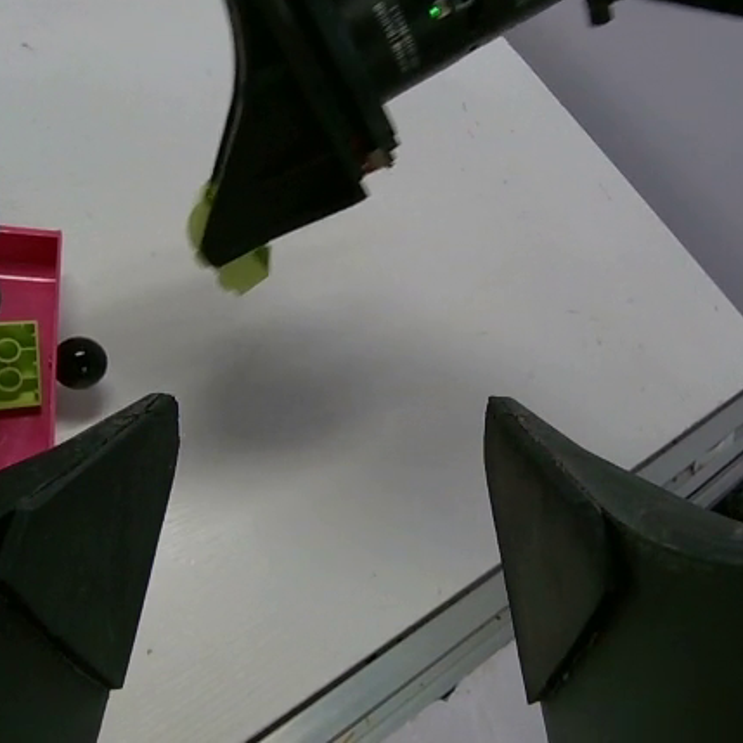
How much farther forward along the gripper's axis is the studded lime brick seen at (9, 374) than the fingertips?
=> 5.5 inches
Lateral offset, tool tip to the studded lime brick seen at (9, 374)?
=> left 7.4 inches
